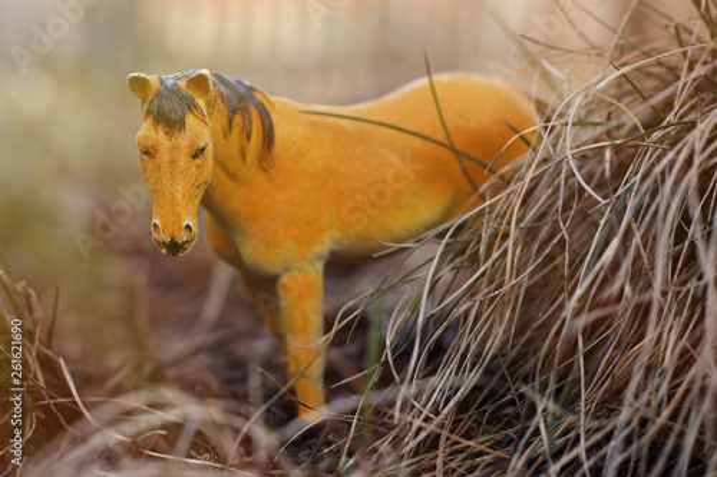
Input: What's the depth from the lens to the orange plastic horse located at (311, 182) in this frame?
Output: 9.8 inches
